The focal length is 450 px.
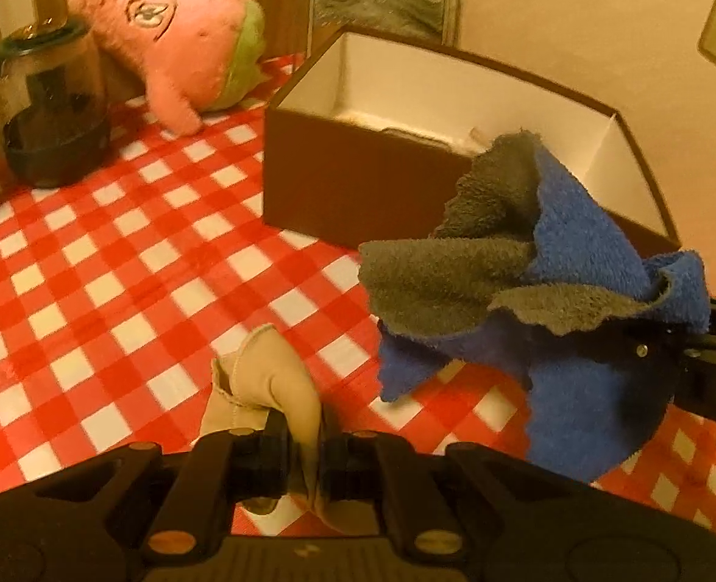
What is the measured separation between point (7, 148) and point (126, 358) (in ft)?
0.88

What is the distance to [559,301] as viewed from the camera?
0.510 ft

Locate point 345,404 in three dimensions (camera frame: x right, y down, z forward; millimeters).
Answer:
(-7, 76, 299)

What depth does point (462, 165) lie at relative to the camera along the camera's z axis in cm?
30.1

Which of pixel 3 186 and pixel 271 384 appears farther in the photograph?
pixel 3 186

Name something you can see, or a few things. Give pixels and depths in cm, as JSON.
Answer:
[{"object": "pink star plush", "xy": [192, 37], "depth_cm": 39.9}, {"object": "small beige cloth", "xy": [273, 381], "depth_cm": 14.0}, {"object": "red checkered tablecloth", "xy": [46, 293], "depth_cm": 30.8}]

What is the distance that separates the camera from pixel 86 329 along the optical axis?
29.7 centimetres

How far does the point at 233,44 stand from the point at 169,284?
0.917 ft

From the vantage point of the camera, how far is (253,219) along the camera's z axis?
0.39 metres

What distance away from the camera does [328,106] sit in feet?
1.62

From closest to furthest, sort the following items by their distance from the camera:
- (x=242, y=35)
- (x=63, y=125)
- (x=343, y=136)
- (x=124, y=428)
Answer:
1. (x=124, y=428)
2. (x=343, y=136)
3. (x=63, y=125)
4. (x=242, y=35)

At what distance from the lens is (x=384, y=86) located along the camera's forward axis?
0.51m

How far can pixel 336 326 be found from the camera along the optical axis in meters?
0.34

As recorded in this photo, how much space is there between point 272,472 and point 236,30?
1.554ft

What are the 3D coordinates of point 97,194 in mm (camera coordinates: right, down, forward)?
(-252, -97, 387)

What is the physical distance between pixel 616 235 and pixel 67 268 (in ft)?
1.26

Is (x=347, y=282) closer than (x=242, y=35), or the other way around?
(x=347, y=282)

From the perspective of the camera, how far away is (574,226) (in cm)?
15.7
